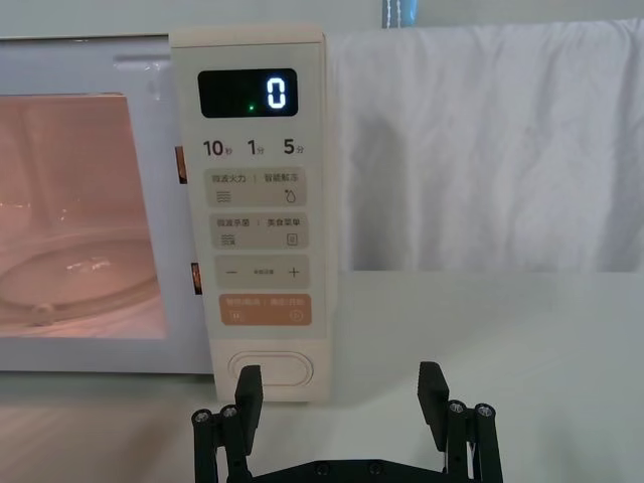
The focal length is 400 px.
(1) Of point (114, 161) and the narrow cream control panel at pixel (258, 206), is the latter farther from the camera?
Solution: nope
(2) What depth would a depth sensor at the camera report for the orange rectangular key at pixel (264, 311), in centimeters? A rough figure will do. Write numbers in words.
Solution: twenty-six centimetres
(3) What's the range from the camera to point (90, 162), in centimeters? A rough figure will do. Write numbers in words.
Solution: fifty centimetres
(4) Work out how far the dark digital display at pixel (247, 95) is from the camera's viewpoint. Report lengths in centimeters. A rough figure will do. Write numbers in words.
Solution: twenty-one centimetres
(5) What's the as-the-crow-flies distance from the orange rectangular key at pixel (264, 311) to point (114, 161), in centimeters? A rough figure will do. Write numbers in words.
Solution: thirty-seven centimetres
